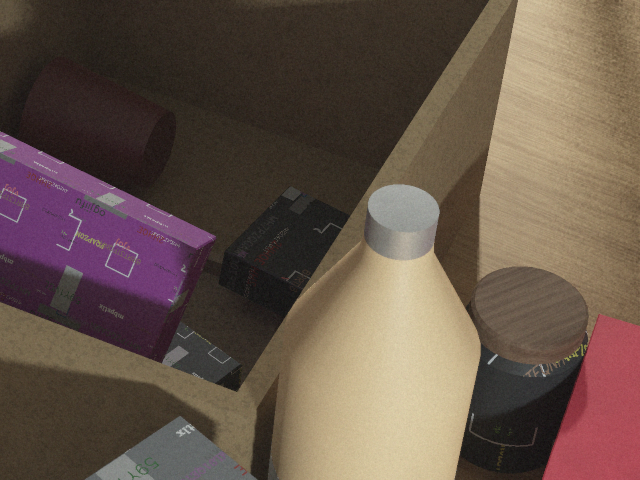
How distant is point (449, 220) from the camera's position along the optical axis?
1.203 metres

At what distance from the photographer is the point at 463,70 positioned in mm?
1098

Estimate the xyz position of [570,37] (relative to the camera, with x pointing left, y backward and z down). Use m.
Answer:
(-0.188, -1.423, -0.152)

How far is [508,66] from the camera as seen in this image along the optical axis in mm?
1389

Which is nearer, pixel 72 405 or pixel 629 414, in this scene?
pixel 72 405

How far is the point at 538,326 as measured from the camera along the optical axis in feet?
3.405

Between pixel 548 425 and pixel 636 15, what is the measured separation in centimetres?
48.4

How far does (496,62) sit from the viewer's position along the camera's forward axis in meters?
1.173

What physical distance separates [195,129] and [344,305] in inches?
20.14

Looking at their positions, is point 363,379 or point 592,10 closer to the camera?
point 363,379

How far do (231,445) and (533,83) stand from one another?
555 mm

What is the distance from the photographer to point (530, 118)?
4.416 ft

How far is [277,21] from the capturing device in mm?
1242

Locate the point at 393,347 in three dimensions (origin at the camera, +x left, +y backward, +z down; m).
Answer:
(-0.031, -0.803, 0.046)

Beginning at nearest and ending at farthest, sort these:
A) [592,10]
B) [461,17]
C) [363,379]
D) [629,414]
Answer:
[363,379], [629,414], [461,17], [592,10]

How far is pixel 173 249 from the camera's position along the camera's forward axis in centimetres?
96.7

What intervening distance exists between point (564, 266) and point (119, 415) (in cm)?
41.0
